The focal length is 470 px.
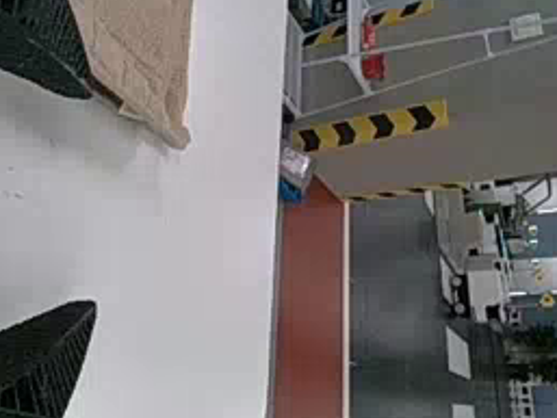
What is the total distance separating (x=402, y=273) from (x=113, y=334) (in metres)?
4.396

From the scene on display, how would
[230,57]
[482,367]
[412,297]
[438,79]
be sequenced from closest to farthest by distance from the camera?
[230,57] < [438,79] < [412,297] < [482,367]

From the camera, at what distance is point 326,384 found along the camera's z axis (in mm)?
2602

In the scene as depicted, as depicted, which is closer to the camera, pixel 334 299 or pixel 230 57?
pixel 230 57

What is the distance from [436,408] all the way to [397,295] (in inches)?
65.23

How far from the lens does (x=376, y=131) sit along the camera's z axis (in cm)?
227.2

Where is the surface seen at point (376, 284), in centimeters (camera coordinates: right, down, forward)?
(75.9, 59.1, 370.0)

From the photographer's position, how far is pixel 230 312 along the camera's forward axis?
38.4 cm

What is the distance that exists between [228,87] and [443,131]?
1.989 meters

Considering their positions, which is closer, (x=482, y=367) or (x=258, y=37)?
(x=258, y=37)

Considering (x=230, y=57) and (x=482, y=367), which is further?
(x=482, y=367)

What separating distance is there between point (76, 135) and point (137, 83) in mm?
47

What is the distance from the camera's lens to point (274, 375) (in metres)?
2.119

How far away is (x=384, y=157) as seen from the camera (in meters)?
2.470

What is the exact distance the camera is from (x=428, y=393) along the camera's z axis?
185.81 inches

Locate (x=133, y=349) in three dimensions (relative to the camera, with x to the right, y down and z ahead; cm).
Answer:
(-8.8, 8.6, 28.7)

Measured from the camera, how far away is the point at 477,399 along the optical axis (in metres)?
7.664

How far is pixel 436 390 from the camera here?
5067 mm

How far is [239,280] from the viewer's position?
1.314 feet

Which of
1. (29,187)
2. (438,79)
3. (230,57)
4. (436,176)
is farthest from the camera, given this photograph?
(436,176)

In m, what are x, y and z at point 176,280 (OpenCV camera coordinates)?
(-0.072, 0.050, 0.331)

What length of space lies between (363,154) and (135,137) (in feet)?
7.334

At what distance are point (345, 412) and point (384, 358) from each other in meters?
0.945
